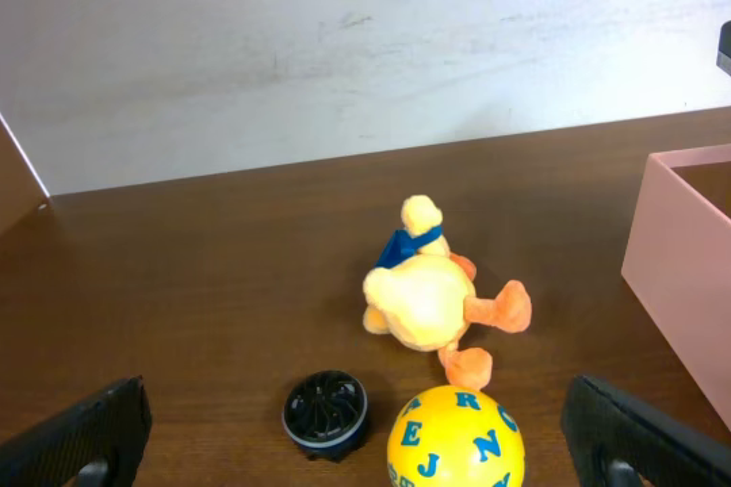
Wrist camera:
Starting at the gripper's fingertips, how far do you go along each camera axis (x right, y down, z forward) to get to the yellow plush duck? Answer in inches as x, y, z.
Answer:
(1.7, 0.2, 7.5)
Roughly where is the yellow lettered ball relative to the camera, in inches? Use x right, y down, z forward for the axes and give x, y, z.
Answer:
(1.8, 3.6, 8.1)
